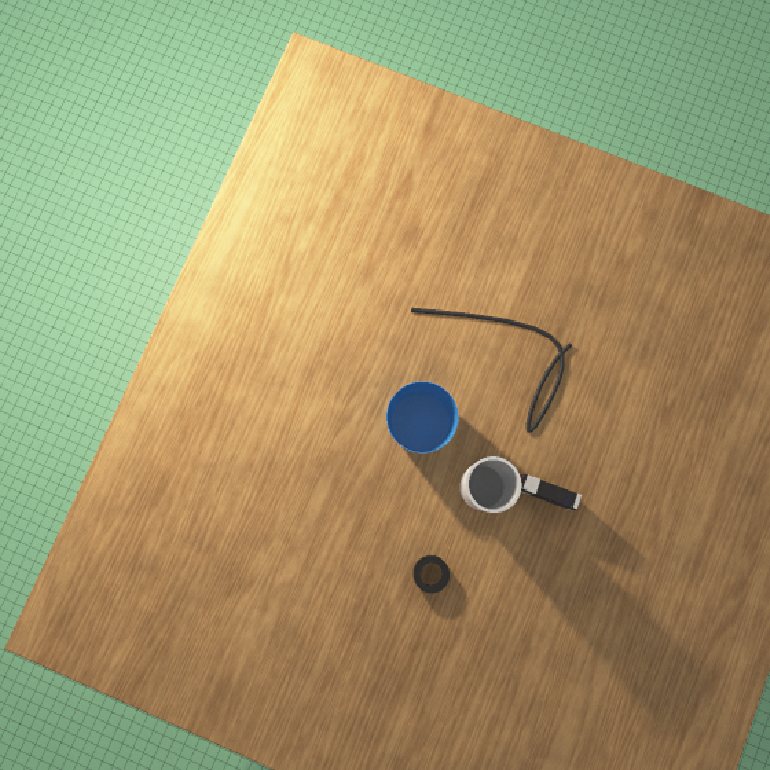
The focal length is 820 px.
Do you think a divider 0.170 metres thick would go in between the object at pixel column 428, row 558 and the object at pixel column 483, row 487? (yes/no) No.
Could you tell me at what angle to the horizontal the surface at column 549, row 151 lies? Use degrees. 0 degrees.
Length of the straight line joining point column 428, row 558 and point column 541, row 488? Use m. 0.189 metres.
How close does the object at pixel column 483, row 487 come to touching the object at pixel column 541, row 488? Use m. 0.011 metres.
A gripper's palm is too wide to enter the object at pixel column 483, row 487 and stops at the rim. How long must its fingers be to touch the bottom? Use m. 0.123 metres.
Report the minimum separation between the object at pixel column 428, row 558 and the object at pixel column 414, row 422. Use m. 0.147 metres.
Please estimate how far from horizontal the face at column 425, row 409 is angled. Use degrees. 0 degrees.
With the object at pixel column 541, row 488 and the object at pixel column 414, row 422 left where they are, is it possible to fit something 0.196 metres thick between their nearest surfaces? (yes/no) No.
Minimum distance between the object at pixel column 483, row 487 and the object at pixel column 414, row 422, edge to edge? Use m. 0.046 metres.
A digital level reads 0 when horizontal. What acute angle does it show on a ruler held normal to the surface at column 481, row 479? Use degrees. 90 degrees.
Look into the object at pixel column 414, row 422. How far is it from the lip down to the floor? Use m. 0.067 metres.
